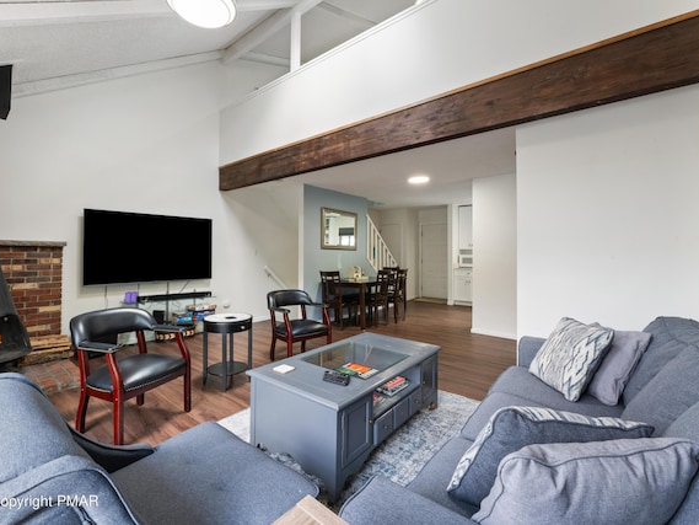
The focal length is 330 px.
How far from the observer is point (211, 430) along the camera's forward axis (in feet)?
4.48

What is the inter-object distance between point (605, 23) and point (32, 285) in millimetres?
5448

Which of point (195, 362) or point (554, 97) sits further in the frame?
point (195, 362)

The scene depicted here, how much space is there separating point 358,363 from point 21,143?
4.19m

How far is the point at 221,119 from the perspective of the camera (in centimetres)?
516

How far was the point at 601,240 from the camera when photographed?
2.41 meters

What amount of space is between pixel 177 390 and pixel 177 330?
764mm

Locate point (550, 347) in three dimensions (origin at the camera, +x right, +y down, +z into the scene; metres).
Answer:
(1.20, 0.51, 2.06)

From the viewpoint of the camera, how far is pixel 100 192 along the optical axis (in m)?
3.98

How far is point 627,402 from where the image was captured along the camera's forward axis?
1678 mm

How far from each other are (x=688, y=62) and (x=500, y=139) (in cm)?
129

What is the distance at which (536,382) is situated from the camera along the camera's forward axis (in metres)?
1.96

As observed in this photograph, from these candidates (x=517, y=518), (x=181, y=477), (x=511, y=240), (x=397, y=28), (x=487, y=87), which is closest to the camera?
(x=517, y=518)

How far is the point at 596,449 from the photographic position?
0.75 m

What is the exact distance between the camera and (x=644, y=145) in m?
2.27

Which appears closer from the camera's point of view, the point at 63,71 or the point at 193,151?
the point at 63,71

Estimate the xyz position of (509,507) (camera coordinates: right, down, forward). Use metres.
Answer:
(0.32, 0.50, 0.70)

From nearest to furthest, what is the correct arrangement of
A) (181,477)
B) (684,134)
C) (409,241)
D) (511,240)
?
(181,477) < (684,134) < (511,240) < (409,241)

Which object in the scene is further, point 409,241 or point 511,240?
point 409,241

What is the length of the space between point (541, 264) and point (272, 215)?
4.58m

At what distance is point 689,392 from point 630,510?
0.75 meters

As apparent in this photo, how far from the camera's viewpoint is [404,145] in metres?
3.13

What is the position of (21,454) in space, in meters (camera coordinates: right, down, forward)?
(-0.61, 0.36, 0.59)
